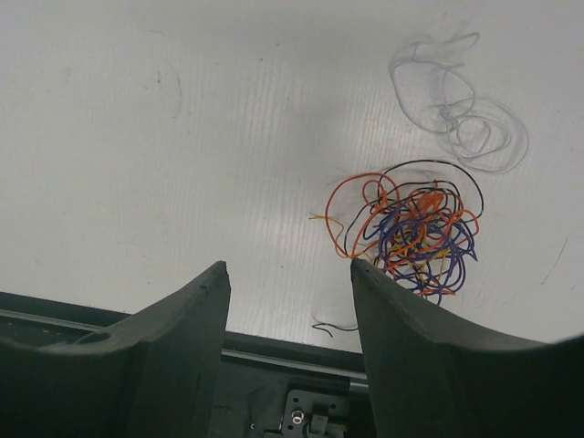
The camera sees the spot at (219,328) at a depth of 12.7 cm.
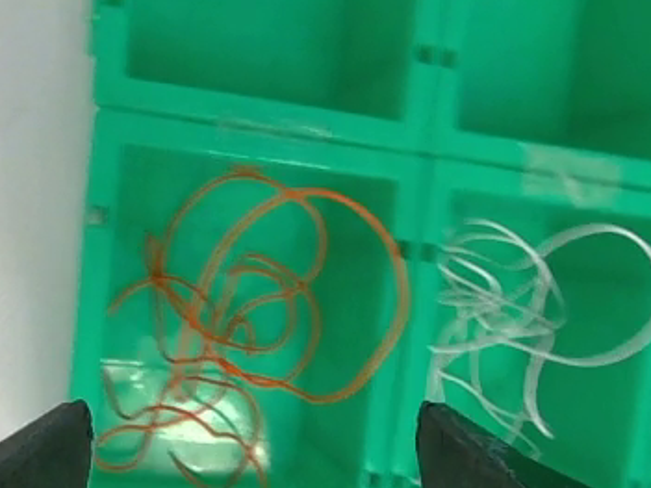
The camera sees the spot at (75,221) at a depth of 31.0 cm.
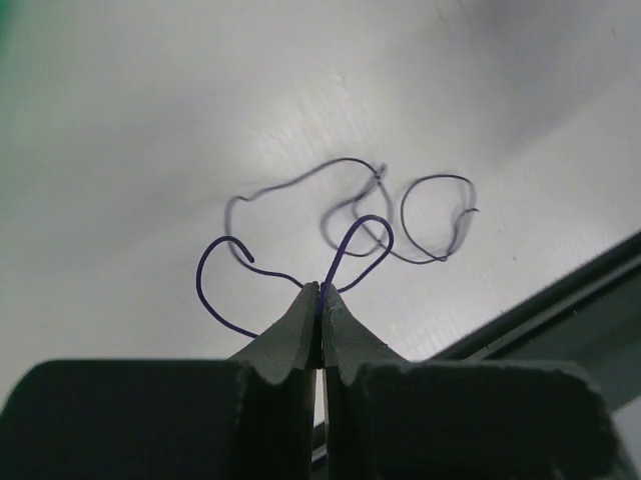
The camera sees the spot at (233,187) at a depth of 25.8 cm.
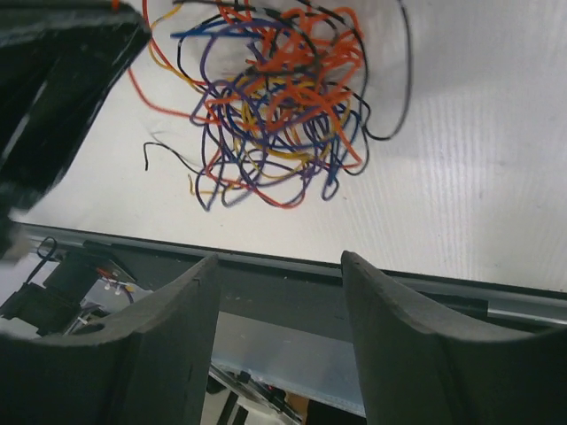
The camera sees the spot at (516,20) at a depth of 12.3 cm.
